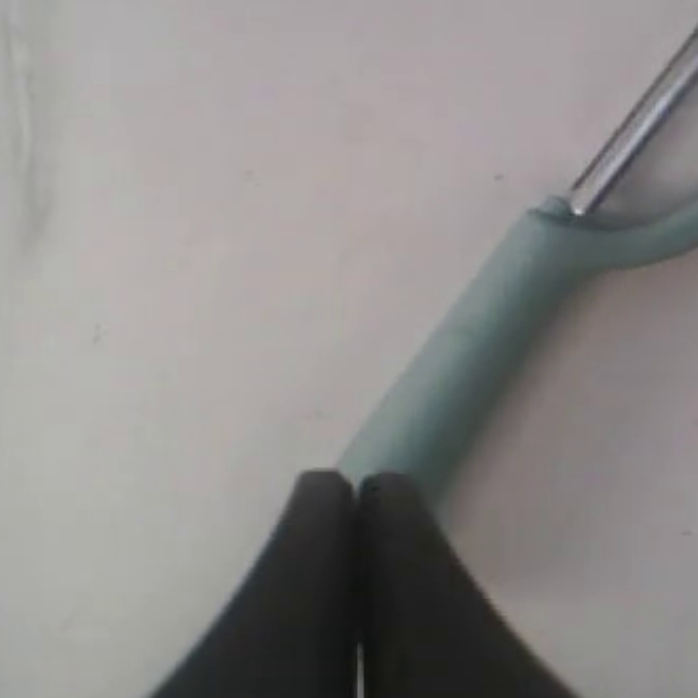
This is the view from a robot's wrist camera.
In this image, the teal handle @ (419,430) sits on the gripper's right.
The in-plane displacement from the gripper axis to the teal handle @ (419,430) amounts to 1.6 centimetres right and 2.8 centimetres down.
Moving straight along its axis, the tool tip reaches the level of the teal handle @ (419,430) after 9.8 centimetres.
